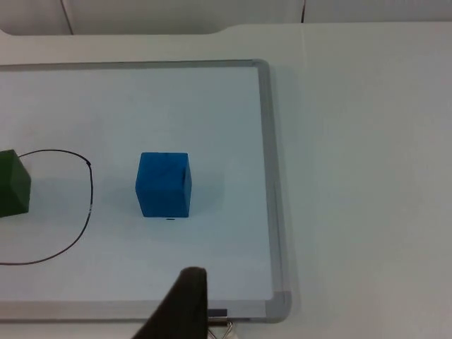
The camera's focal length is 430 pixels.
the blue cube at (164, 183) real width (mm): 58
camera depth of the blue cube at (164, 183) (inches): 16.3
